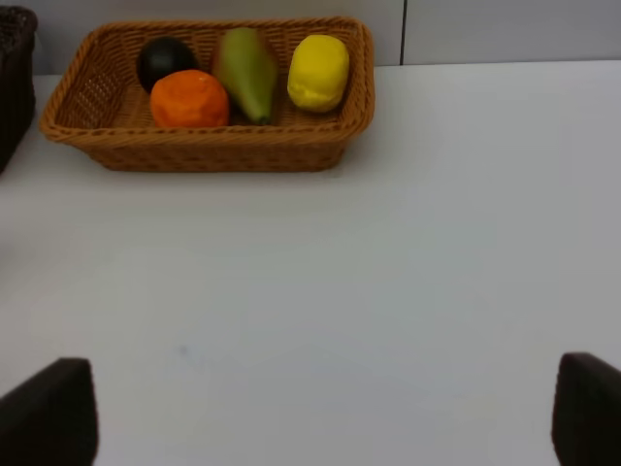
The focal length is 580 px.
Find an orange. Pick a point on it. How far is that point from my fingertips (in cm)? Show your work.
Where the fingertips would meet: pixel (331, 387), depth ≈ 12.0 cm
Orange: pixel (188, 99), depth ≈ 53.7 cm
Forward = object depth - fingertip depth = 53.7 - 12.0 = 41.7 cm
Right of the fingertips ≈ -11.4 cm
Down from the fingertips ≈ -15.6 cm
Total distance = √(forward² + right² + down²) = √(41.7² + (-11.4)² + (-15.6)²) = 46.0 cm
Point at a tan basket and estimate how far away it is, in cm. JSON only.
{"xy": [98, 114], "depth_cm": 59.4}
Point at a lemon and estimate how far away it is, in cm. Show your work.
Location: (320, 63)
Edge pixels: (311, 109), (326, 35)
Apparent span = √((326 - 311)² + (109 - 35)²) = 76 px
Actual span ≈ 7.5 cm
Distance from the camera = focal length × actual span / apparent span = 580 × 7.5 / 76 = 57.2 cm
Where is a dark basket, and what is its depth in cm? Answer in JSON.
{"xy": [17, 21], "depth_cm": 58.4}
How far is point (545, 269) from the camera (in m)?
0.464
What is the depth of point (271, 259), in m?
0.487
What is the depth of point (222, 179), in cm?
55.6
